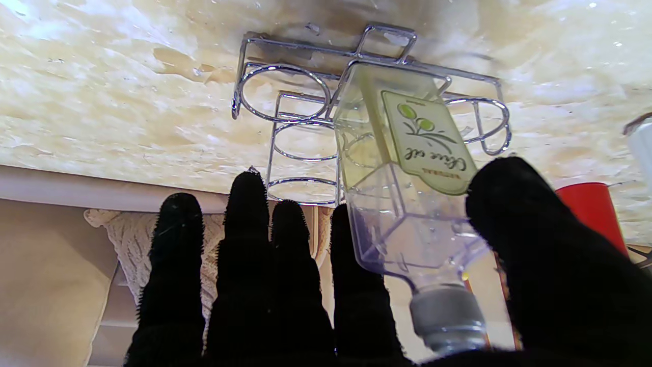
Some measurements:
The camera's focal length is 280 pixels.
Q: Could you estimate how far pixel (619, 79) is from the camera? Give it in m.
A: About 0.17 m from the camera.
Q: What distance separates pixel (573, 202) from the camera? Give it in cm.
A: About 32 cm from the camera.
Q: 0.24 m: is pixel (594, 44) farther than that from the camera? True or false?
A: false
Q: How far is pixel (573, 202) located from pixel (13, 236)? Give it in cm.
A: Around 68 cm.
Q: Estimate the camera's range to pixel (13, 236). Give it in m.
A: About 0.35 m from the camera.
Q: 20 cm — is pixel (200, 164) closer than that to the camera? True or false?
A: false
